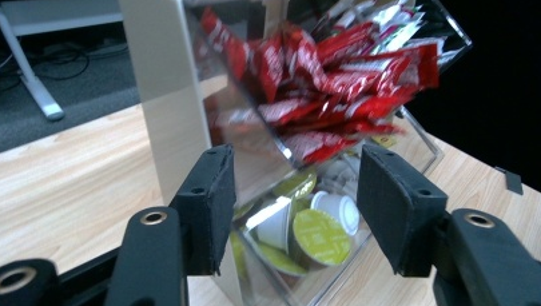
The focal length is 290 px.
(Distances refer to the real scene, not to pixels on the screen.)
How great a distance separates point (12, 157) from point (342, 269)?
408mm

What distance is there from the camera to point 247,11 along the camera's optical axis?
163mm

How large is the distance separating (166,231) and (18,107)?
5.748 feet

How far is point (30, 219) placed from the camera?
302mm

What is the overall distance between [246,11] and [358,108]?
0.09 metres

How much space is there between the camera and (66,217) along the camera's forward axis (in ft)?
1.01

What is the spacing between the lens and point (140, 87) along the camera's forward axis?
19.5 cm

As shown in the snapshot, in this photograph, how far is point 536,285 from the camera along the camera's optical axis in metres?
0.05

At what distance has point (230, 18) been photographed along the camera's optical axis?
0.16m

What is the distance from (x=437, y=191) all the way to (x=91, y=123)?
463 millimetres

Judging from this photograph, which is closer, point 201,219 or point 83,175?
point 201,219

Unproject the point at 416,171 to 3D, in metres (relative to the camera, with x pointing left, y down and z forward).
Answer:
(-0.041, 0.005, 0.082)

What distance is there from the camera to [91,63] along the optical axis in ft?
5.60

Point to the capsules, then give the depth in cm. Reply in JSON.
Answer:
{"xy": [319, 233], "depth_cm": 23.8}

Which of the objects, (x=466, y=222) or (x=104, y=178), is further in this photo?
(x=104, y=178)

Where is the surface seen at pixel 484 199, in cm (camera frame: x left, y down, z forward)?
(-30.4, 6.7, 41.2)

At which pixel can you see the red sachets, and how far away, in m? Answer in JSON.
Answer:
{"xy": [333, 84], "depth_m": 0.141}

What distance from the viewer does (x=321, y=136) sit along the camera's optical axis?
13.4 cm
